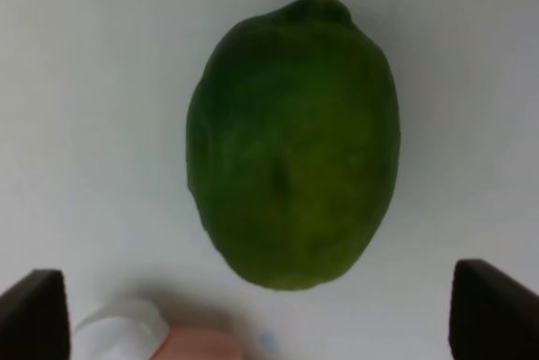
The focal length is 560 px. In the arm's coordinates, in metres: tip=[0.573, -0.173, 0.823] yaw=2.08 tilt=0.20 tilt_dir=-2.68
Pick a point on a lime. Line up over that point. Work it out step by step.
Lime: pixel (296, 142)
Where the gripper would land: (253, 226)
Offset right in the picture ≈ 0.012 m
Offset up in the picture ≈ 0.025 m
Picture right, in the arm's axes = (cos(yaw), sin(yaw)) = (cos(2.08), sin(2.08)) = (-0.487, 0.873)
Picture up, in the arm's axes = (-sin(yaw), cos(yaw)) = (-0.873, -0.487)
Move = offset right × picture right + offset up × picture up = 0.012 × (-0.487, 0.873) + 0.025 × (-0.873, -0.487) = (-0.028, -0.002) m
New position = tip + move = (0.573, -0.173) + (-0.028, -0.002) = (0.545, -0.175) m
Length of the move = √((-0.028)² + (-0.002)²) = 0.028 m
Lined up already (within 0.02 m)? 0.028 ≥ 0.02, so no
